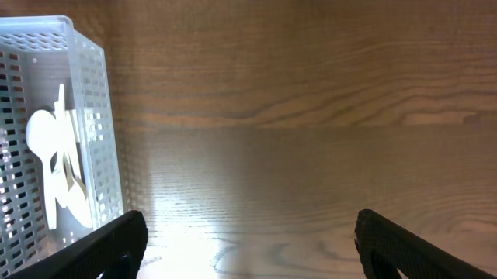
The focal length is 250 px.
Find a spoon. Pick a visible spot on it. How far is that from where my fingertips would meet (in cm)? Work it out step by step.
Where the fingertips would meet: at (245, 230), depth ≈ 9.5 cm
Spoon: at (42, 130), depth ≈ 33.4 cm
Ahead = object depth − fingertip depth = 33.4 − 9.5 = 23.9 cm
Right of the fingertips ≈ -27.2 cm
Down from the fingertips ≈ -4.5 cm
Total distance = √(ahead² + right² + down²) = √(23.9² + (-27.2)² + (-4.5)²) = 36.5 cm
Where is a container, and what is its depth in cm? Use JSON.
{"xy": [50, 56], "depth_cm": 33.3}
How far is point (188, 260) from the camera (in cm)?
38.4
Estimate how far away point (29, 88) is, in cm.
33.4
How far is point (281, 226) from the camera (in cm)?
38.8
